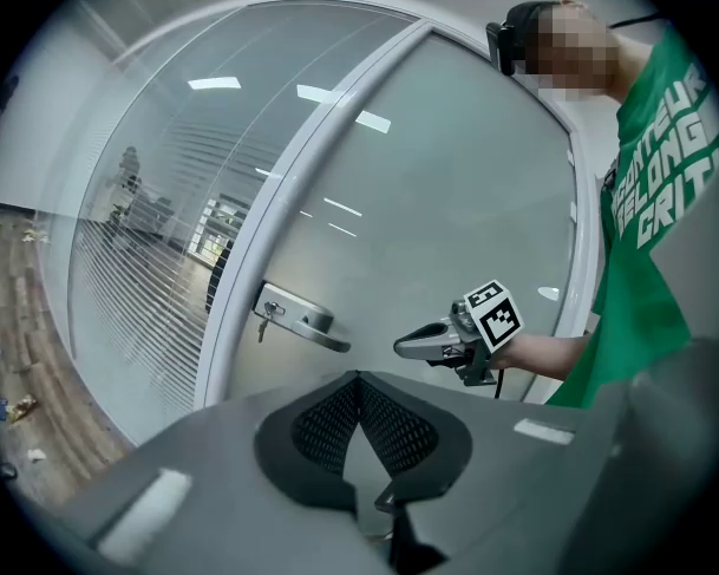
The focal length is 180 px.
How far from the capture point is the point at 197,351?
0.306 m

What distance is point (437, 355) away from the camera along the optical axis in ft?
0.820

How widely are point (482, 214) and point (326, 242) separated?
386 mm

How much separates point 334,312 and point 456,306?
0.233 meters

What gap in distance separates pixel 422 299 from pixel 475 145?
1.498ft

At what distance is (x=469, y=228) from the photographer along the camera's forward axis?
376mm

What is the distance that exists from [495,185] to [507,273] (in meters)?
0.239

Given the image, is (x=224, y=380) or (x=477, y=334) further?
(x=224, y=380)

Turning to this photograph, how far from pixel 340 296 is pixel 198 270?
1.039 ft

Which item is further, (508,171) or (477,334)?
(508,171)

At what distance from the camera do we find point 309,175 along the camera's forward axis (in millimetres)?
337

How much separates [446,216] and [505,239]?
0.624 ft

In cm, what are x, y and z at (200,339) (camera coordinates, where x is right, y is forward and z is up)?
(-35.1, 30.8, -11.6)

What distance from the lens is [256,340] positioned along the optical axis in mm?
354

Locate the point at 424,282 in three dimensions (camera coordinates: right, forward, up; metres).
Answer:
(0.142, 0.376, 0.010)

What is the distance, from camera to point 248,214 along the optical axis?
293mm

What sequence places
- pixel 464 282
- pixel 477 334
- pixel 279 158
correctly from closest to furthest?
pixel 477 334 < pixel 279 158 < pixel 464 282

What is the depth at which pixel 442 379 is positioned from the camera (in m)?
0.395

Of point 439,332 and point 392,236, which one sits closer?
point 439,332

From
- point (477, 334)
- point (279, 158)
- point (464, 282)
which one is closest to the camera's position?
point (477, 334)

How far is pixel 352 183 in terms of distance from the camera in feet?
1.151

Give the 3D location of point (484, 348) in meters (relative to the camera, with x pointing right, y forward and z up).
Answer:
(0.177, 0.216, -0.087)

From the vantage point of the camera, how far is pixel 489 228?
38.0 cm
